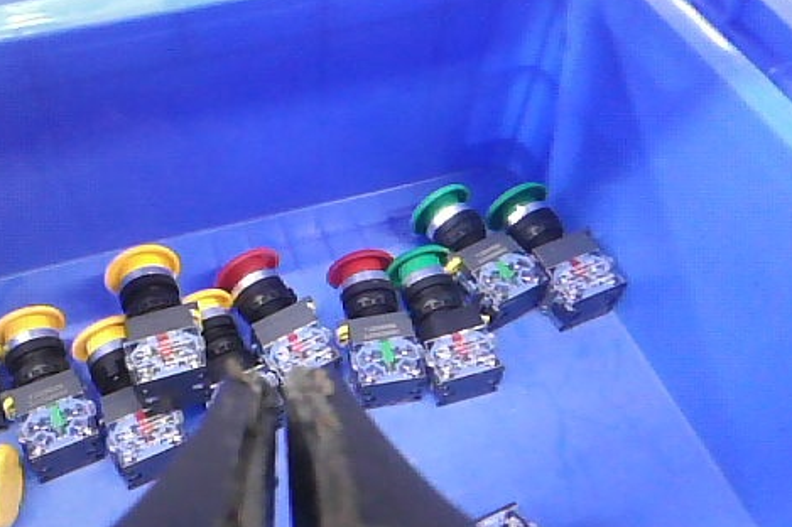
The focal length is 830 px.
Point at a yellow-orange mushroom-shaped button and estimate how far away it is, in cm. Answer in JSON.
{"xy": [149, 255], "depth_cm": 41.5}
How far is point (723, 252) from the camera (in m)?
0.356
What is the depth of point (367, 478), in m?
0.079
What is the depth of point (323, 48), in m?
0.413
